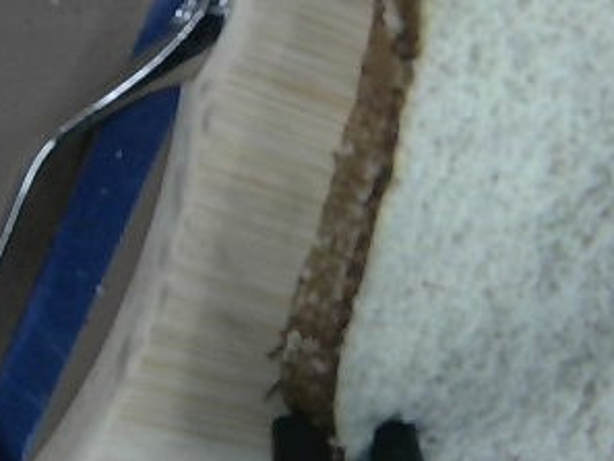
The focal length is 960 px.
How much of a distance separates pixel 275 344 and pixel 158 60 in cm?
4.7

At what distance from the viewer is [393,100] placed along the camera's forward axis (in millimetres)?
124

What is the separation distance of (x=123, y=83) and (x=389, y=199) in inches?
1.67

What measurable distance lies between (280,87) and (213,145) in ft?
0.04

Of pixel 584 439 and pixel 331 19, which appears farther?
pixel 584 439

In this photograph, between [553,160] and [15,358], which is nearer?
[553,160]

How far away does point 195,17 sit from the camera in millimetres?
131

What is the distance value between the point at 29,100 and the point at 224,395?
54mm

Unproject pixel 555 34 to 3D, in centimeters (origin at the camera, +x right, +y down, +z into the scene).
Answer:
(3.2, -2.5, 12.2)

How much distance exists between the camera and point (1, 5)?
0.438 ft

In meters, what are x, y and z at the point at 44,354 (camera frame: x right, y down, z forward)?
(-0.043, 0.020, 0.158)

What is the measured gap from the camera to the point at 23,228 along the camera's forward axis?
148 mm

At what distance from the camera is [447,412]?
0.15 m

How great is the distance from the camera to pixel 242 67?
131 millimetres

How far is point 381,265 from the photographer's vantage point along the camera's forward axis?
0.13 meters

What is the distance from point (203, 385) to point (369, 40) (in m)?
0.06

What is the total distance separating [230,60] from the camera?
0.428 feet

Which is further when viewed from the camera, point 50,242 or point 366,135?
point 50,242

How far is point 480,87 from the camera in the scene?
0.12 m

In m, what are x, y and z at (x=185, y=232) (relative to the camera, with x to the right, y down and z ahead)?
(-0.018, 0.000, 0.139)

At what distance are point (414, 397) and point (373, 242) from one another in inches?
1.08
